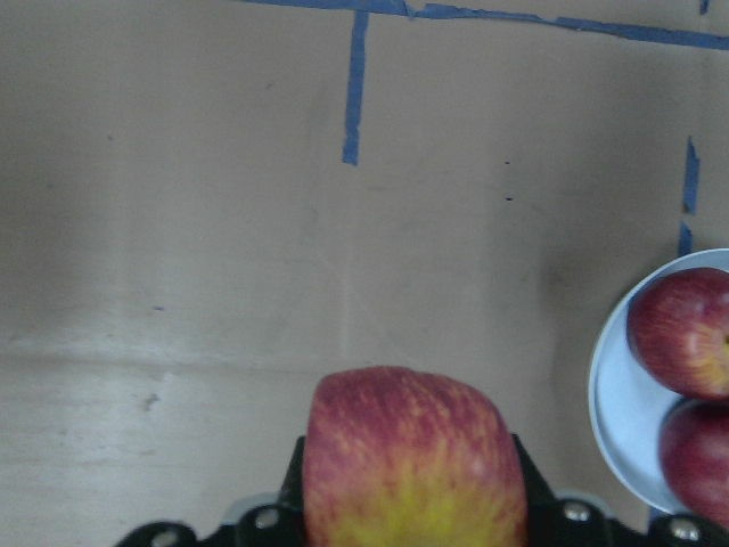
The range from the camera to the surface at [657, 522] is 0.11 m.
The image puts the surface at [360, 21] at a depth of 0.34 m.
From the lens, the surface at [273, 391] is about 0.35 m away.
In this image, the depth of the surface at [605, 84] is roughly 0.35 m.
The distance from the camera to the surface at [711, 340] is 0.29 m.
The z-distance from the camera to the surface at [105, 450] is 0.34 m.
